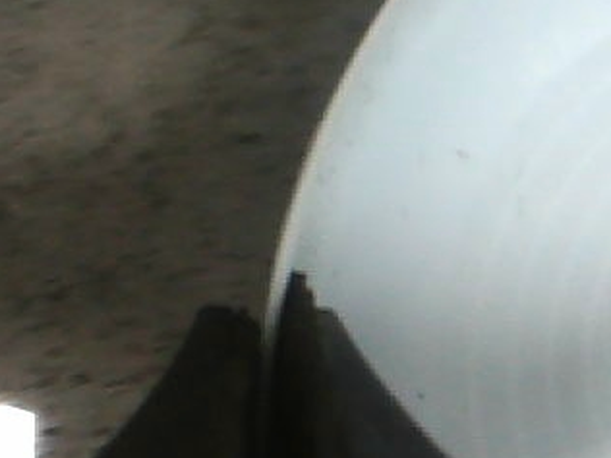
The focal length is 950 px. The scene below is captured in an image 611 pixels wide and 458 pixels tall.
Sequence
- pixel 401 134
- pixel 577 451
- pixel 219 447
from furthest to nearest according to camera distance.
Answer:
pixel 577 451 > pixel 401 134 > pixel 219 447

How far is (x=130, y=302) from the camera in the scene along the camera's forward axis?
188 mm

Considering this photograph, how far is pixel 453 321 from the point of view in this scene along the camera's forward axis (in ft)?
0.531

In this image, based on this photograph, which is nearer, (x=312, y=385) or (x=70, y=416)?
(x=312, y=385)

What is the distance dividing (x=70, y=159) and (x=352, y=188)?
0.210 feet

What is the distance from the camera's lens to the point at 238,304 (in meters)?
0.192

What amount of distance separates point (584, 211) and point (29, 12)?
111 mm

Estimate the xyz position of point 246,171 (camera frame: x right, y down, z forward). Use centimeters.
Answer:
(-1.2, -1.2, 19.1)

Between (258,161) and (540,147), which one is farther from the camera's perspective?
(258,161)

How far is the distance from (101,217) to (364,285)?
0.197 ft

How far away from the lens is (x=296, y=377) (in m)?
0.103

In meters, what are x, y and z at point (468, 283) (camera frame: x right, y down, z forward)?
(0.027, 0.009, 0.162)

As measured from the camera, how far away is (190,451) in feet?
0.279

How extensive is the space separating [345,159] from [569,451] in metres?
0.069

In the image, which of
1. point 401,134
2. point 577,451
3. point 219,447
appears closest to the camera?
point 219,447

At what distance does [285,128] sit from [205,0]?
3.0 cm

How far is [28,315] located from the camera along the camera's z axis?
0.185m

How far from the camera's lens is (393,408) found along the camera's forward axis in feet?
0.316

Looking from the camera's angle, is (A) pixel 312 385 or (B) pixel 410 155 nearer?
(A) pixel 312 385

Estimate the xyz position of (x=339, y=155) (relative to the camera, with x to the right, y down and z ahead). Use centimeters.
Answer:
(0.5, -1.2, 14.9)

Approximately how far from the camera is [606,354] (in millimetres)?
173

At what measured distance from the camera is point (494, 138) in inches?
6.21

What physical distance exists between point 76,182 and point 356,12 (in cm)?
6.7
